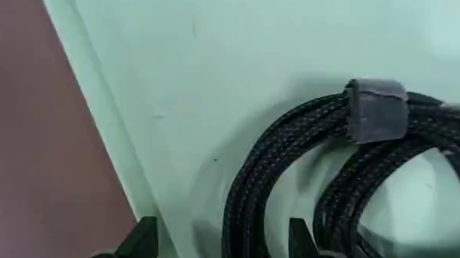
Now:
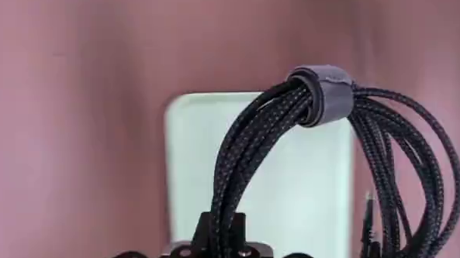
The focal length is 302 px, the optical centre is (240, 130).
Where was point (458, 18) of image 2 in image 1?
out of view
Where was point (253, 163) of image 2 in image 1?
moved
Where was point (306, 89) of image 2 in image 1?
moved
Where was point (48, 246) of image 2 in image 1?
out of view
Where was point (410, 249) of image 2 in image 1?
moved
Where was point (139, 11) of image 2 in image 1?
out of view
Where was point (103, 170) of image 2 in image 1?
out of view
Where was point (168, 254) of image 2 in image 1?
on the gripper
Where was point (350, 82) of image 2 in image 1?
moved
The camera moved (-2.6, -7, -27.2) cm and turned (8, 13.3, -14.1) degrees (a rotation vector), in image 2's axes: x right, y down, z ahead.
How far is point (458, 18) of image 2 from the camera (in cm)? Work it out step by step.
In image 1: out of view, so can't triangulate
Depth by eye ≈ 44.0 cm
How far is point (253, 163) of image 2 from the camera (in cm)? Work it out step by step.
In image 1: it moved, so can't triangulate
Depth by eye ≈ 13.8 cm
